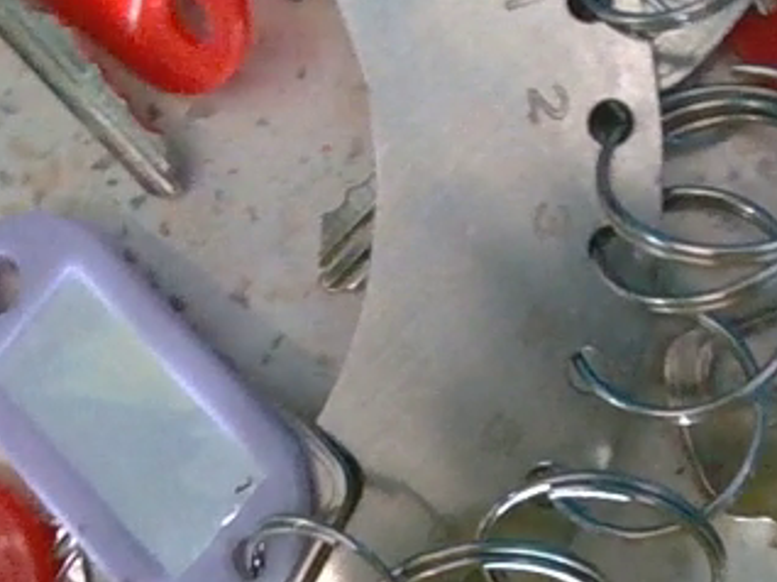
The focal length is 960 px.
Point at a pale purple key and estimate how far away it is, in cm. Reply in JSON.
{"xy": [123, 421], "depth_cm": 9.4}
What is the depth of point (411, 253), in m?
0.094
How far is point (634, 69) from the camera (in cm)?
9.0
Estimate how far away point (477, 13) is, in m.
0.091
